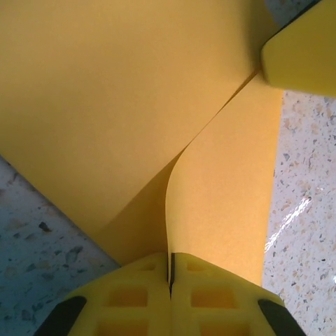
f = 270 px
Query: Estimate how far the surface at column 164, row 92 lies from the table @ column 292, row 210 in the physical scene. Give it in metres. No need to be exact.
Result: Around 0.08 m, point to point.
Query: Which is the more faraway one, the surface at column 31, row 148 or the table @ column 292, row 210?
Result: The table @ column 292, row 210 is further away.
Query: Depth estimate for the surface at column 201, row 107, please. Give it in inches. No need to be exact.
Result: That's 4 in.
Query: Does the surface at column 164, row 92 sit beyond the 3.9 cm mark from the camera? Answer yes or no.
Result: yes
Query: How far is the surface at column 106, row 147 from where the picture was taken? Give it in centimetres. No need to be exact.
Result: Around 8 cm.
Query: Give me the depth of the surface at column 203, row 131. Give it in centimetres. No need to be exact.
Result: I'd say 9 cm.
